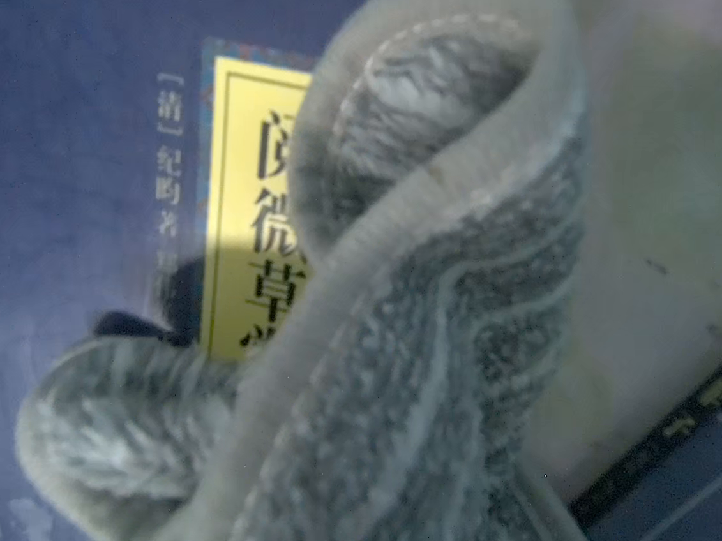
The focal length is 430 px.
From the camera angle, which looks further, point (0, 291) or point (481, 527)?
point (0, 291)

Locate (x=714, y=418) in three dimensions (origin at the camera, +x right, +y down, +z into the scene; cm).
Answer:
(6.5, 2.5, 8.4)

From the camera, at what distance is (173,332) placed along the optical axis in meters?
0.09

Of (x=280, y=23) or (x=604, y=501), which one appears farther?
(x=604, y=501)

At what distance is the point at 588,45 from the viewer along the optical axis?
0.07m

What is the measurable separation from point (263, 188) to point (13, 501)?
101 millimetres

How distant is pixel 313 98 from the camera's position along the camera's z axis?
0.07 meters

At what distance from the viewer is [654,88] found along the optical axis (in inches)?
2.85

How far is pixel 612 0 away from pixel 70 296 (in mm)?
116

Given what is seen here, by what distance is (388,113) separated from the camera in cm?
6.5

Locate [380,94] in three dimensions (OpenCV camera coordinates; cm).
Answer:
(0.3, -2.5, 6.4)

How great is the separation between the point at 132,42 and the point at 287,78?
0.094 feet

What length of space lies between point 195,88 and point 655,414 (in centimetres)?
10.7

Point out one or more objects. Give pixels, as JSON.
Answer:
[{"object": "grey cloth", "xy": [431, 344]}]

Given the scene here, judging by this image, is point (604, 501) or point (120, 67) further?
point (604, 501)

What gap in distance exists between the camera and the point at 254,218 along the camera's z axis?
8.1 cm

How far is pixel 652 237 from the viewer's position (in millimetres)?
80

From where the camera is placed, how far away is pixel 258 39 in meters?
0.07
